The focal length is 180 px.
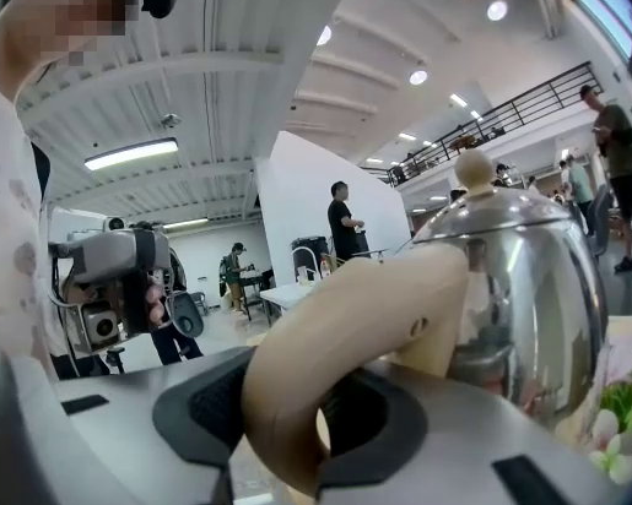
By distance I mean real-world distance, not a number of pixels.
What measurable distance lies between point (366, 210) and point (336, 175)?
3.293 feet

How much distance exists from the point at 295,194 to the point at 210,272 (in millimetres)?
3470

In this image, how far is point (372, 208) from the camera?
4.25 m

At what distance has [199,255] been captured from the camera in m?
4.59

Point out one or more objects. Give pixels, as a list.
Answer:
- kettle [519,300]

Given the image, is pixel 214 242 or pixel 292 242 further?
pixel 214 242

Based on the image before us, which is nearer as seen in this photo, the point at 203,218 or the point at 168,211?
the point at 168,211

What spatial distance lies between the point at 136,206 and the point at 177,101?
10.015 ft

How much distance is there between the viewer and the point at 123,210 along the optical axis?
279.6cm

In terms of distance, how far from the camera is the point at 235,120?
6.237 feet

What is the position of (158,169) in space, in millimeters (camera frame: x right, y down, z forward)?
(-2490, -1389, 2229)

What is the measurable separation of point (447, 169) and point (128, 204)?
27.037ft

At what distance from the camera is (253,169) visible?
114.96 inches

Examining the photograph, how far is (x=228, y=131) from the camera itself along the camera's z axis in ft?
6.75

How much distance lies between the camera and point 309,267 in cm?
168.3

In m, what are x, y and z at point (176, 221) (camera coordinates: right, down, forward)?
(-3.842, -0.910, 4.240)

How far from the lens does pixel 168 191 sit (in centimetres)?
292.6

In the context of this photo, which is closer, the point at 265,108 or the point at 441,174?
the point at 265,108
